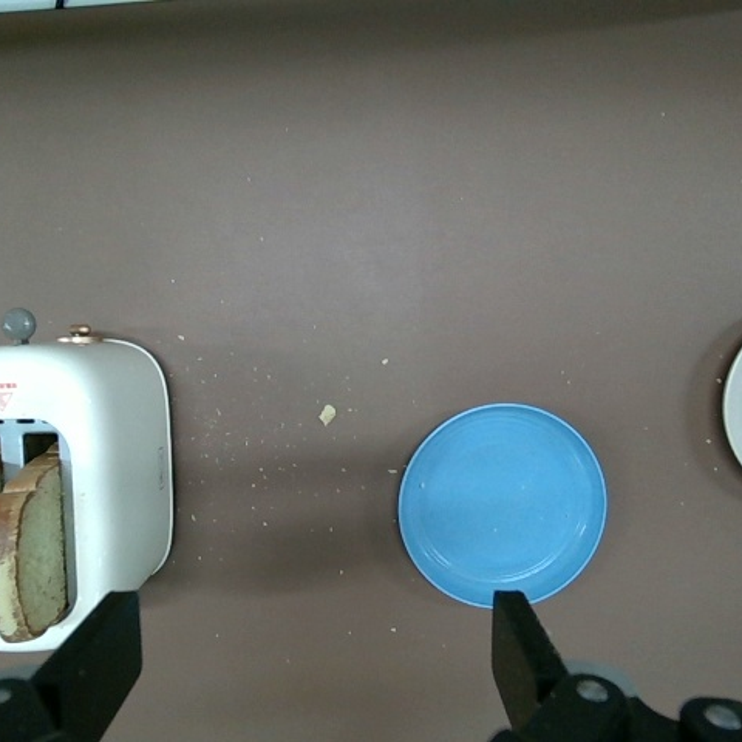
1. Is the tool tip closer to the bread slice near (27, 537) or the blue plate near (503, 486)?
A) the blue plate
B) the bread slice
B) the bread slice
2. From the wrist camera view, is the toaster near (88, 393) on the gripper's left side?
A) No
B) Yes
B) Yes
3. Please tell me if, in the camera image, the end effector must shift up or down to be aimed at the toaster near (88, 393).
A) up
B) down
A) up
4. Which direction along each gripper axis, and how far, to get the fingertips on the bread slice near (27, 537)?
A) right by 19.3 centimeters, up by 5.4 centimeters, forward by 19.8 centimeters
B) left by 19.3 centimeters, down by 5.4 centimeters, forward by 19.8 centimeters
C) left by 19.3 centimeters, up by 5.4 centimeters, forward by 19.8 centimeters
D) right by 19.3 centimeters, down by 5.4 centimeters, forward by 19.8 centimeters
B) left by 19.3 centimeters, down by 5.4 centimeters, forward by 19.8 centimeters
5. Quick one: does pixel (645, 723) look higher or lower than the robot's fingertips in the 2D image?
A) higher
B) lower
B) lower
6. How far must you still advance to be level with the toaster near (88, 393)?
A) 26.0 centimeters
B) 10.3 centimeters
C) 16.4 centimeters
A) 26.0 centimeters
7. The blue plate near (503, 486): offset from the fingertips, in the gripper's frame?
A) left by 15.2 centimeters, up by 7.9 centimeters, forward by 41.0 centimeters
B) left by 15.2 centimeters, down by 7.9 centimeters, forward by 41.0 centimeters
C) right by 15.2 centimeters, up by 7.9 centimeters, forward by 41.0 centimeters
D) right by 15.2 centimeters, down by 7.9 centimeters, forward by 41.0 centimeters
D) right by 15.2 centimeters, down by 7.9 centimeters, forward by 41.0 centimeters
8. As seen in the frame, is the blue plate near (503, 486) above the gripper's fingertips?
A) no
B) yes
B) yes
